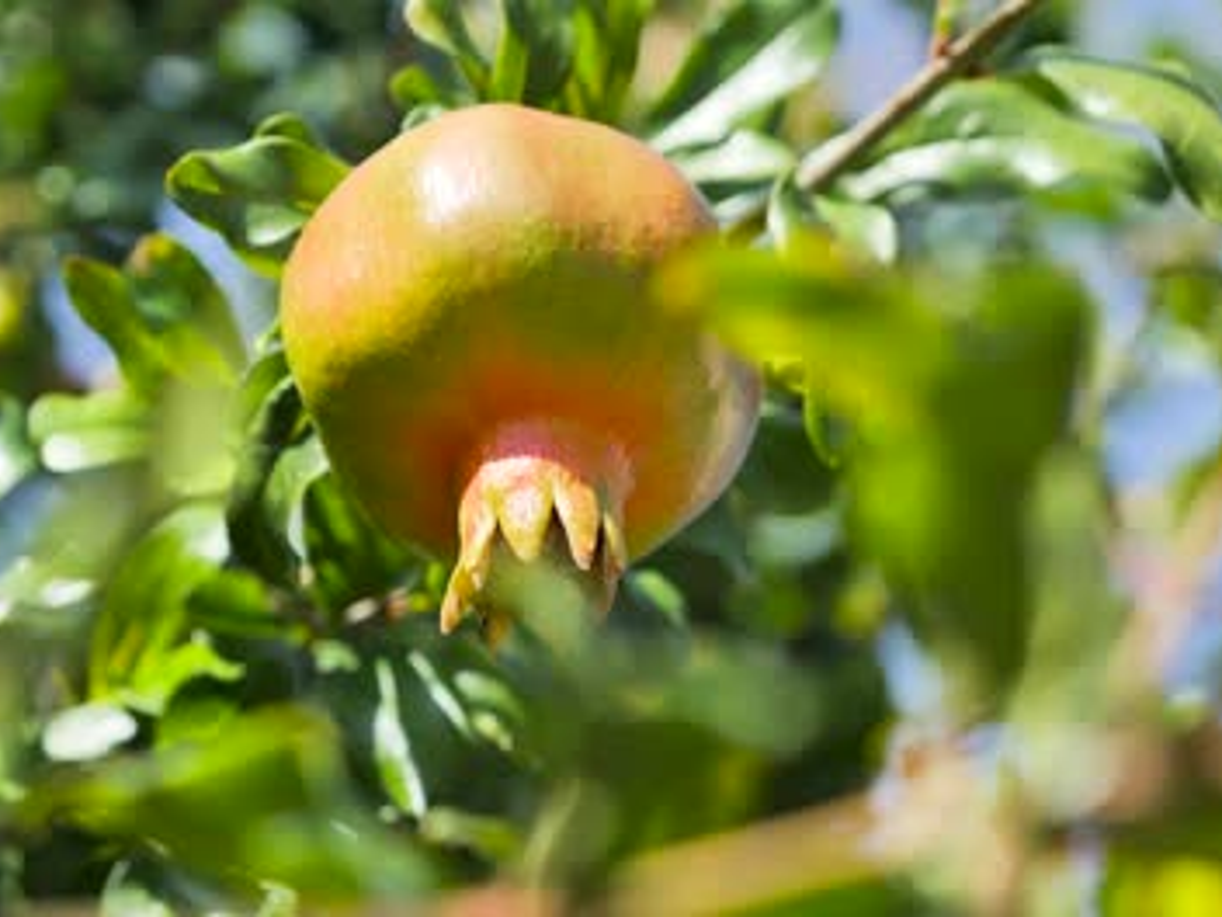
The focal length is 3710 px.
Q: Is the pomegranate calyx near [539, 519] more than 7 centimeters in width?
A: No
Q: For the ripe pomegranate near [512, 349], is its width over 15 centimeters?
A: No
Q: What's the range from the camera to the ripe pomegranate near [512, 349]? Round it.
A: 59 centimeters
